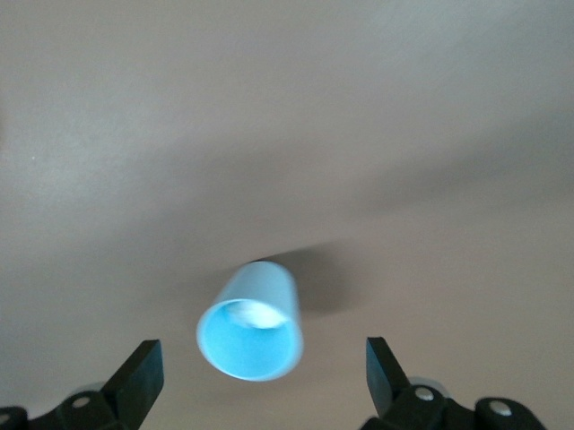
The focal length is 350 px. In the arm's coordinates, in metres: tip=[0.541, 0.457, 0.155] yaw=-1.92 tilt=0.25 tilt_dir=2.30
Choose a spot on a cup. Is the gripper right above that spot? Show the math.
Cup: pixel (251, 323)
Where the gripper would land: (296, 223)
Gap right in the image ≈ -0.036 m
Gap up in the image ≈ -0.080 m
Image right, in the arm's axes = (cos(yaw), sin(yaw)) = (cos(-1.92), sin(-1.92)) = (-0.342, -0.940)
Image up, in the arm's axes = (-sin(yaw), cos(yaw)) = (0.940, -0.342)
Move = gap right · image right + gap up · image up = -0.036 · (-0.342, -0.940) + (-0.080) · (0.940, -0.342) = (-0.063, 0.061) m
Target = tip + move = (0.541, 0.457) + (-0.063, 0.061) = (0.478, 0.518) m
Length of the move = √((-0.063)² + 0.061²) = 0.088 m
Lined up (within 0.02 m)? 0.088 ≥ 0.02, so no
